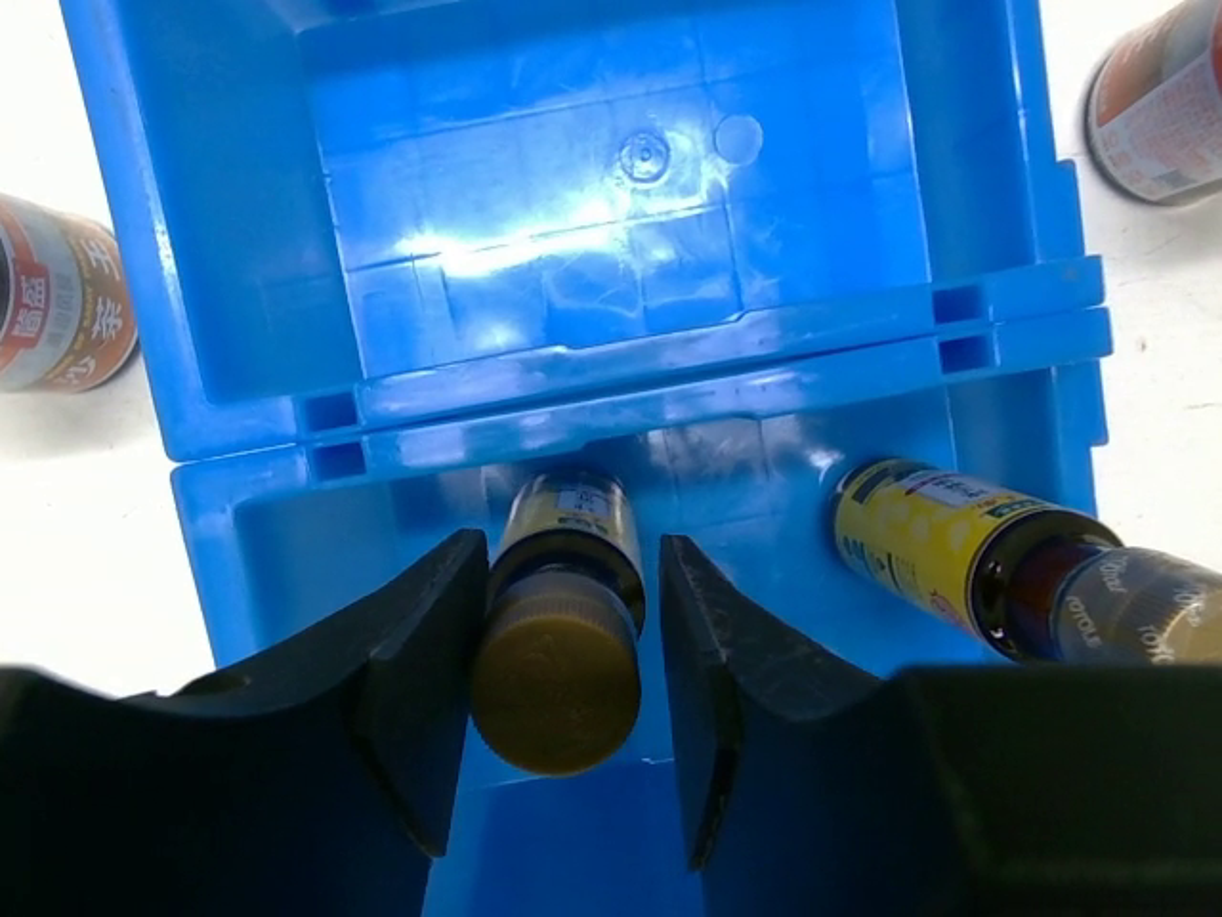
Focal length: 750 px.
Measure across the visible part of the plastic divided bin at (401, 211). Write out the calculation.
Actual span ≈ 23.8 cm
Edge pixels: (119, 231), (1047, 113)
Span in pixels = sqrt((1047 - 119)^2 + (231 - 113)^2) = 935 px
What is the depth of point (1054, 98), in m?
0.259
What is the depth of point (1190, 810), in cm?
3.0
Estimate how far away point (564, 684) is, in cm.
12.3
